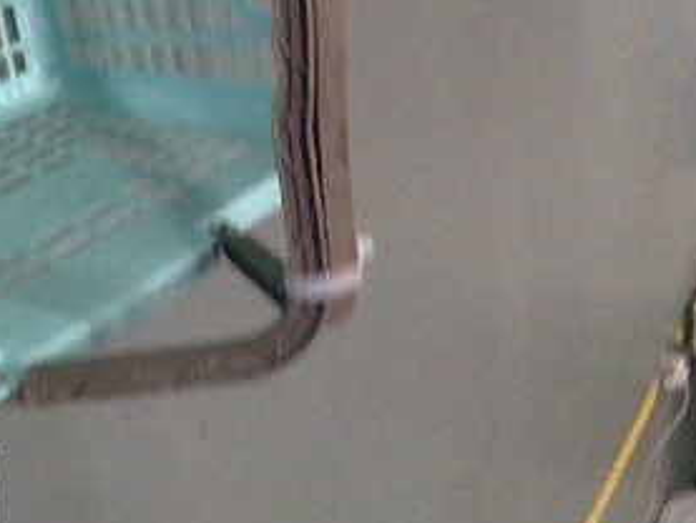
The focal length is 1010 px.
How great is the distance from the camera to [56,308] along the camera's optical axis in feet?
1.30

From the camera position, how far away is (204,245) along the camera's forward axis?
0.44 metres

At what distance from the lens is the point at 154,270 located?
16.66 inches

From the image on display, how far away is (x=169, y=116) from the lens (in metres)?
0.56

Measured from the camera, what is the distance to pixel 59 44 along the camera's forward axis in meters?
0.58

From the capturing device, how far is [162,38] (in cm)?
54.7

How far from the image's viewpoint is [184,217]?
1.513 feet

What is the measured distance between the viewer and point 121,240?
0.45m

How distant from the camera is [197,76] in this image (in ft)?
1.79

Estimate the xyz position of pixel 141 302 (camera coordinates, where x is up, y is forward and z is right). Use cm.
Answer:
(-1.7, 41.3, -8.5)
